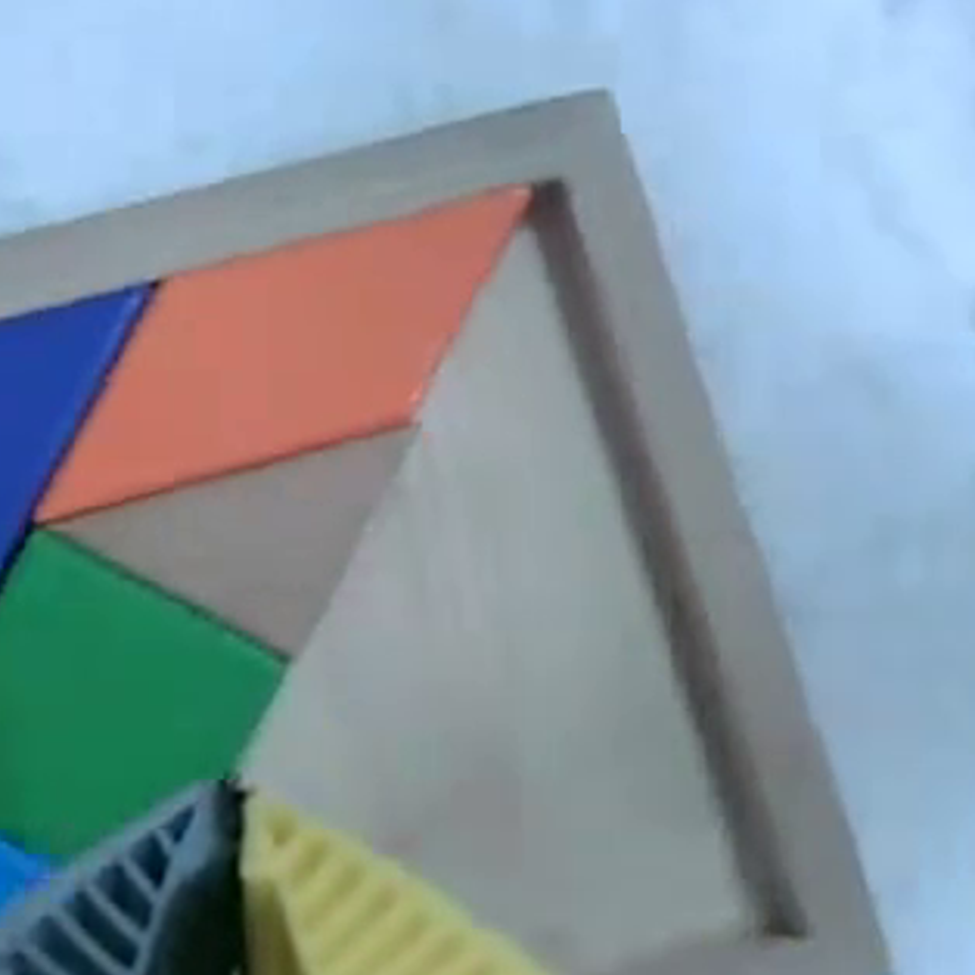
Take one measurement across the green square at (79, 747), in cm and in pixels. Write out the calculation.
True size ≈ 3.5 cm
Edges: (27, 849), (162, 591)
Size in the image = √((162 − 27)² + (849 − 591)²) = 291 px
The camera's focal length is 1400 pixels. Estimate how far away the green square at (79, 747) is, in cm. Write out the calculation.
Depth = focal length × true size / size in the image = 1400 × 3.5 / 291 = 16.8 cm
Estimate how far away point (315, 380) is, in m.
0.175
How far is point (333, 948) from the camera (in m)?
0.103
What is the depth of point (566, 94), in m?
0.180
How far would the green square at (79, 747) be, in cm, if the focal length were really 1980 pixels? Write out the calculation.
Depth = focal length × true size / size in the image = 1980 × 3.5 / 291 = 23.8 cm
